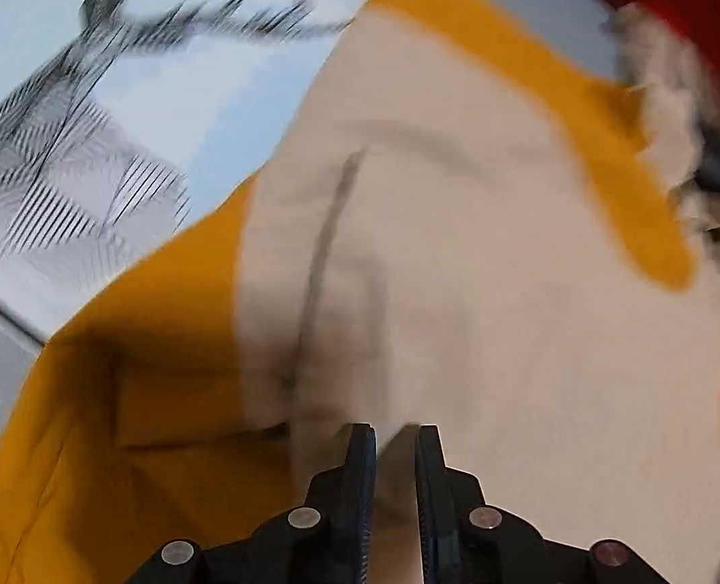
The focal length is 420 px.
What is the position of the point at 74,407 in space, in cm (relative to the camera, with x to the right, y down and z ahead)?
(-8.9, 3.2, 10.2)

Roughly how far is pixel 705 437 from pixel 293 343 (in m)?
0.304

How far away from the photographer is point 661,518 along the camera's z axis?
183 millimetres

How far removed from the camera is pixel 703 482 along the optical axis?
8.19 inches

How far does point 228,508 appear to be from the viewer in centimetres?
11.0

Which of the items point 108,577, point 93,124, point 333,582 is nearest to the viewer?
point 333,582

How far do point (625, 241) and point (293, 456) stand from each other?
20.8 centimetres

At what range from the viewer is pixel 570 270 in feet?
0.588

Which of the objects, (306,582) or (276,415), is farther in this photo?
(276,415)

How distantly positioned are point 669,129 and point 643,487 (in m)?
0.241

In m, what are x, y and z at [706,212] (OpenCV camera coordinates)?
(0.306, -0.081, 0.273)

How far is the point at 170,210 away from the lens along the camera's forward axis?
147 millimetres

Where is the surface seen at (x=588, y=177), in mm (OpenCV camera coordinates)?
(118, -63, 189)

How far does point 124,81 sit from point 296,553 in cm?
19.3

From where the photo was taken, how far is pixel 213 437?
0.112 metres

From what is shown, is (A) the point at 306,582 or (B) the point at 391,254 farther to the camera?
(B) the point at 391,254

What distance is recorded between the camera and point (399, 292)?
13.4 centimetres

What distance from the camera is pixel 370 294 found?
0.131m

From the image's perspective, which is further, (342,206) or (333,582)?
(342,206)

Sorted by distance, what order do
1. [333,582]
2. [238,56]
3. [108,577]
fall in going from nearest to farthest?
1. [333,582]
2. [108,577]
3. [238,56]

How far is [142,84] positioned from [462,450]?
0.669ft

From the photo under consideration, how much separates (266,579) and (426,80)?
180 millimetres

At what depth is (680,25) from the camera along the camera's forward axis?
1.063 feet
